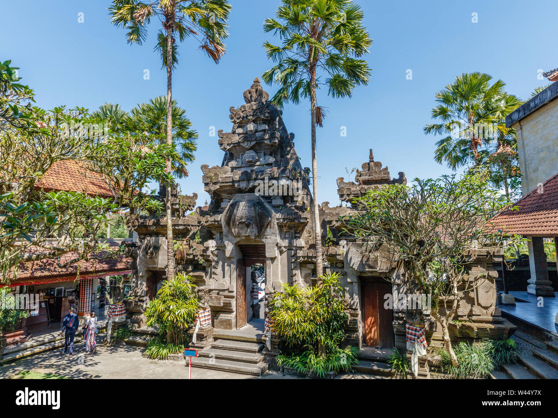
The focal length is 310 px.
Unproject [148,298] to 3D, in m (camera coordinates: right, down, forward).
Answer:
(-6.00, 4.12, 14.31)

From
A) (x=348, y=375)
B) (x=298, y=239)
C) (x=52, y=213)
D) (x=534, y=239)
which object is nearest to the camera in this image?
(x=52, y=213)

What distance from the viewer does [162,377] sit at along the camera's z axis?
1007cm

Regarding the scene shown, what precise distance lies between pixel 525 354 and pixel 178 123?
17.6 meters

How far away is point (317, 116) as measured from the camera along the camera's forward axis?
12.9 m

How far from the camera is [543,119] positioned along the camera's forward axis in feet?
47.3

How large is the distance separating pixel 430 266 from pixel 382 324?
9.40ft

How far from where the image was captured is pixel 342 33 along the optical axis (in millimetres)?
10998

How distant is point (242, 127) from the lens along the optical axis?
14.0 metres

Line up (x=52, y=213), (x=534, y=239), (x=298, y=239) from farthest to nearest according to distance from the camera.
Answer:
(x=534, y=239)
(x=298, y=239)
(x=52, y=213)

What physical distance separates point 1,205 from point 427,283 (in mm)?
10953

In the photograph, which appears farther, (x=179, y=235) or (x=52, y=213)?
(x=179, y=235)

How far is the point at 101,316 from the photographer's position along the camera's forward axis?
19.3 meters

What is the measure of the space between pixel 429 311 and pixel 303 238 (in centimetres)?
505

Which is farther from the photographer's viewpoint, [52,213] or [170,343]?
[170,343]

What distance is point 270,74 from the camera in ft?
38.9

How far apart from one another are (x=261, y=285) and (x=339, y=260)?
545 inches

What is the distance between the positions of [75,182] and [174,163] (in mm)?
5410

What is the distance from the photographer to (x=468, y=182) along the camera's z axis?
8.16 m

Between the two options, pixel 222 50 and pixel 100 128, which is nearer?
pixel 100 128

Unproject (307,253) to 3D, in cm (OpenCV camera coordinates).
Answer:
(105, 168, 1160)

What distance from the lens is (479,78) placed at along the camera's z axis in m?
16.2
